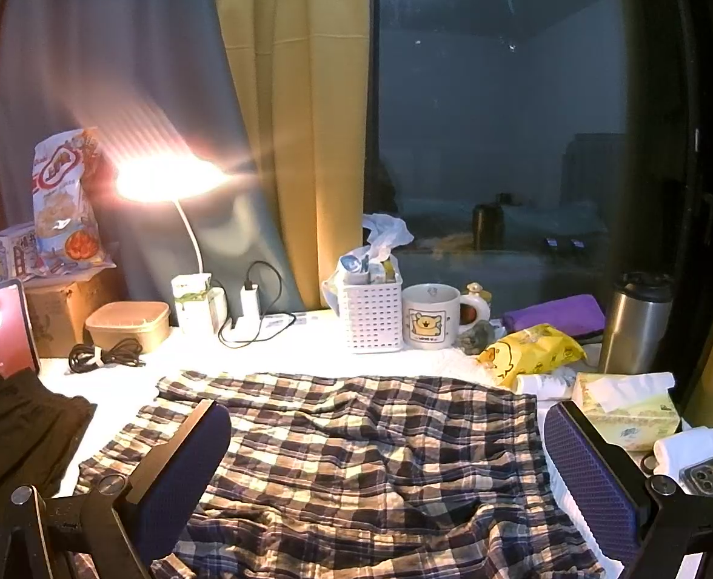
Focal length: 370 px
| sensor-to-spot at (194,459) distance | 8.1 cm. |
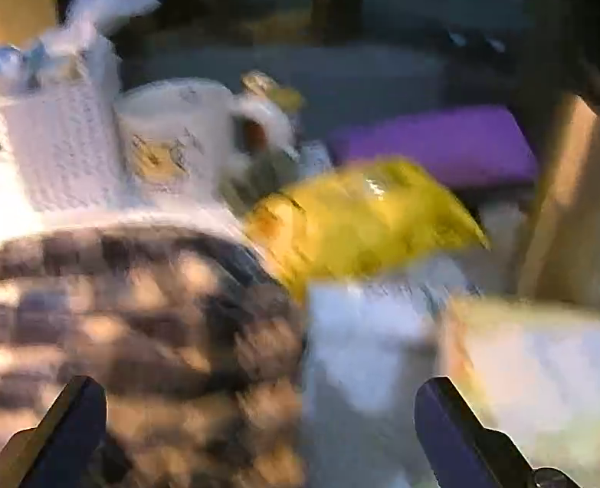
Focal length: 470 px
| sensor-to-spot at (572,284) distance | 21.8 cm. |
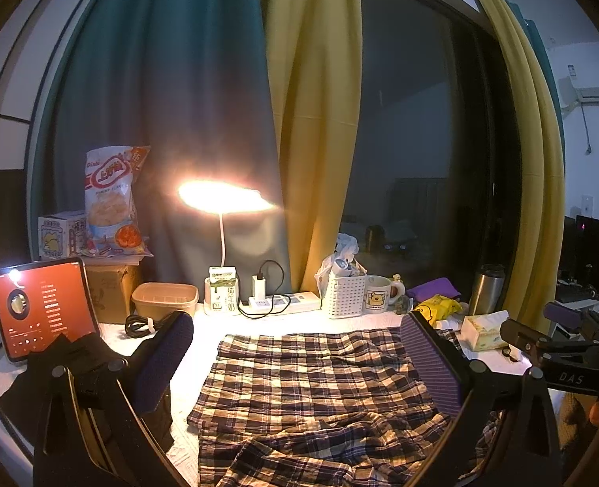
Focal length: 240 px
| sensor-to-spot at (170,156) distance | 49.7 cm. |
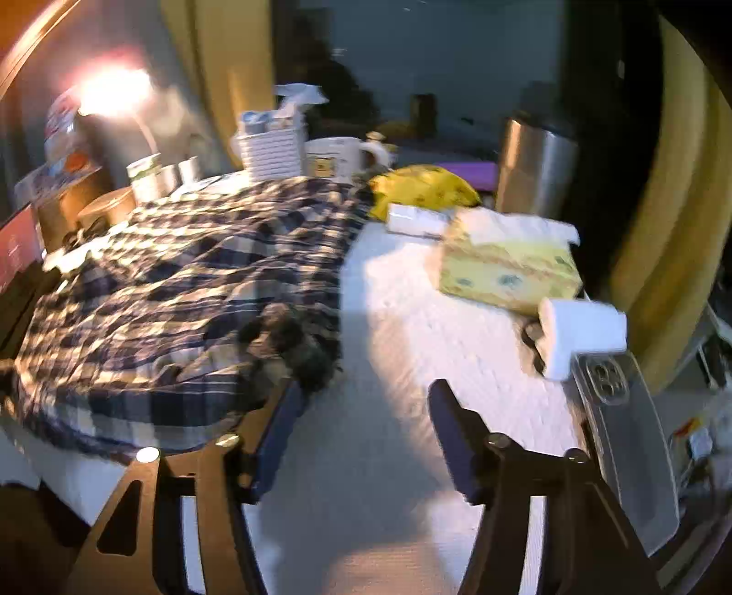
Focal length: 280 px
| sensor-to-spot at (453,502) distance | 12.0 cm. |
